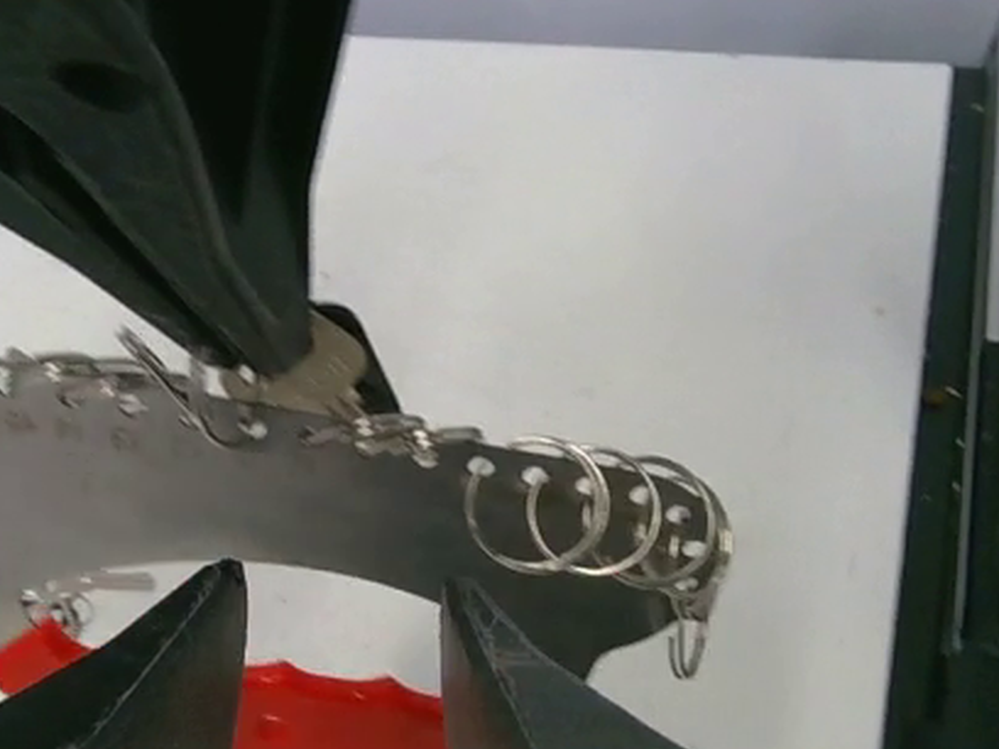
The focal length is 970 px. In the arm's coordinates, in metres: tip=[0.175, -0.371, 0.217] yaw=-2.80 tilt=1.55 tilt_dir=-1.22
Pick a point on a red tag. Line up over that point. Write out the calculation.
Red tag: at (307, 723)
Spot straight below the gripper: (337, 594)
Gap right in the picture ≈ -0.017 m
Gap up in the picture ≈ 0.005 m, ignoring height (the point only appears below the landing spot because of the viewpoint)
Picture right, in the arm's axes = (cos(yaw), sin(yaw)) = (cos(-2.80), sin(-2.80)) = (-0.942, -0.335)
Picture up, in the arm's axes = (-sin(yaw), cos(yaw)) = (0.335, -0.942)
Move = gap right × picture right + gap up × picture up = -0.017 × (-0.942, -0.335) + 0.005 × (0.335, -0.942) = (0.018, 0.001) m
Goal = tip + move = (0.175, -0.371) + (0.018, 0.001) = (0.193, -0.370) m
Distance to move = √(0.018² + 0.001²) = 0.018 m
Lined up already (within 0.02 m)? 0.018 < 0.02, so yes
